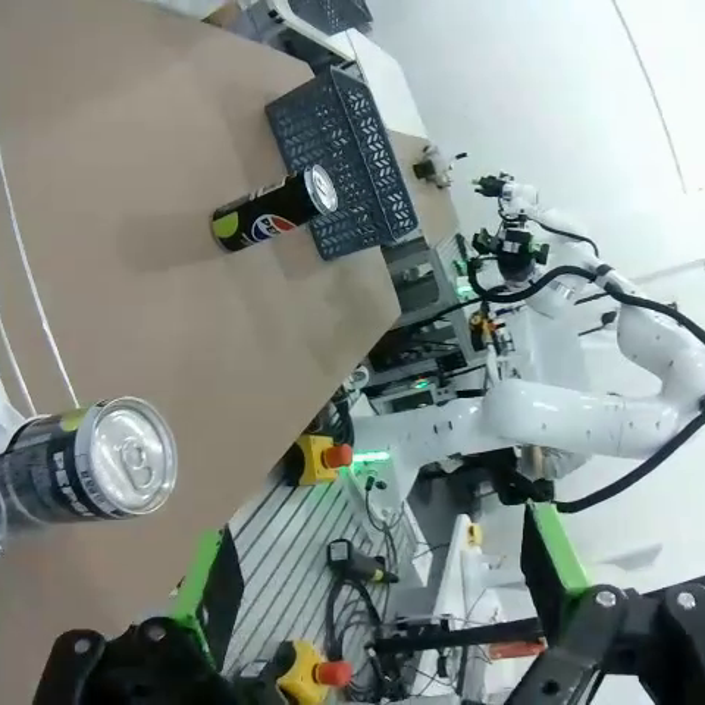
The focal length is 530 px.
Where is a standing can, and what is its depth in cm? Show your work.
Position in the image: (270, 213)
Endpoints: (212, 235), (332, 184)
Span in pixels = √((332 − 212)² + (235 − 184)²) = 130 px
Physical span ≈ 15.0 cm
Depth = focal length × physical span ÷ span in pixels = 530 × 15.0 ÷ 130 = 61.2 cm
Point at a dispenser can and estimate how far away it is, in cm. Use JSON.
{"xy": [78, 463], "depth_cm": 20.4}
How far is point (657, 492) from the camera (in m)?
2.71
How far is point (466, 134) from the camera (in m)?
3.47
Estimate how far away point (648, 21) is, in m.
2.67
